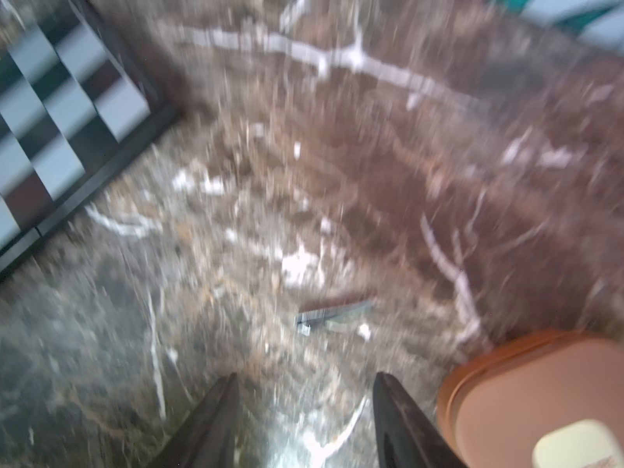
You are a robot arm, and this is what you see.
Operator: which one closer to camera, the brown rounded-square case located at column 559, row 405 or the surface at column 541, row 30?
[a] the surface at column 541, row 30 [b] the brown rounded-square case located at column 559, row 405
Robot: [b] the brown rounded-square case located at column 559, row 405
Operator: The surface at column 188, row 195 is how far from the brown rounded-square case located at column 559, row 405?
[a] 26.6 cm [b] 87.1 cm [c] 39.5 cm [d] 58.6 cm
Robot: [a] 26.6 cm
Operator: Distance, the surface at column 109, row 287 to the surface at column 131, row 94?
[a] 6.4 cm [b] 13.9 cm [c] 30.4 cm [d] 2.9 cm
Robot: [b] 13.9 cm
